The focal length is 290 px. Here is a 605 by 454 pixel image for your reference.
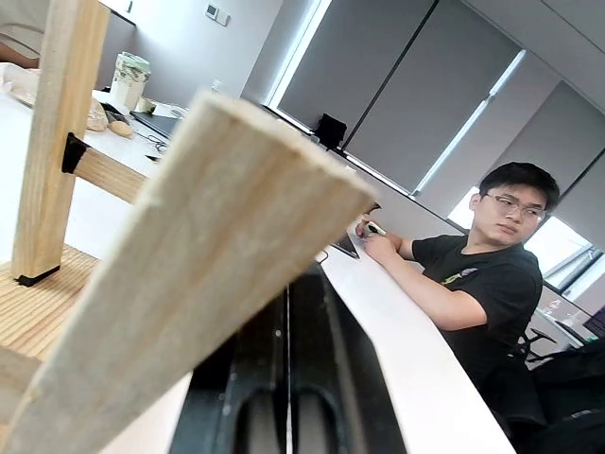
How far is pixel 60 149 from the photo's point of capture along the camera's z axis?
6.90 inches

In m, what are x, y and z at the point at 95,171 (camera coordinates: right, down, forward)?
(-0.128, -0.046, 0.184)

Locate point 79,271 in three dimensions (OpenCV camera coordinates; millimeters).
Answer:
(-184, 24, 246)

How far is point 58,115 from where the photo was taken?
0.166 m

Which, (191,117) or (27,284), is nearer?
(191,117)

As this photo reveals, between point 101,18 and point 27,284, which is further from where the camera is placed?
point 27,284

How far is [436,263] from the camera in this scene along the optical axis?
91.0 cm

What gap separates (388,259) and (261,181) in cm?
79.4

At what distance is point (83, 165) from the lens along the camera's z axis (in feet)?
0.597

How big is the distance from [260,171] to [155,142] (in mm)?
707

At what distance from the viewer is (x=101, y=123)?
0.561m

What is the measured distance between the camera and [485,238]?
814 mm

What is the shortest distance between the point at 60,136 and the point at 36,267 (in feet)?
0.330

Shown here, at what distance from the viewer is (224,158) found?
0.051 m

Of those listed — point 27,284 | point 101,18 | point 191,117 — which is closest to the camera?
point 191,117

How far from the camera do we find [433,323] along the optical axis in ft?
2.109

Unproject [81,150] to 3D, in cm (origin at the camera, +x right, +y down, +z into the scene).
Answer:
(-13.4, -5.8, 18.0)

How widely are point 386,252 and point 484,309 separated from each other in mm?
271

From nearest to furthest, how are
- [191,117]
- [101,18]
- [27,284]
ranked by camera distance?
[191,117]
[101,18]
[27,284]

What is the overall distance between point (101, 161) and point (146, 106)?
28.86 inches

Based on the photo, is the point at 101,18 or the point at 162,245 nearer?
the point at 162,245

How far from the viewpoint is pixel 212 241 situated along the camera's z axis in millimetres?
57

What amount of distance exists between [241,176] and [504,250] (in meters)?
0.943
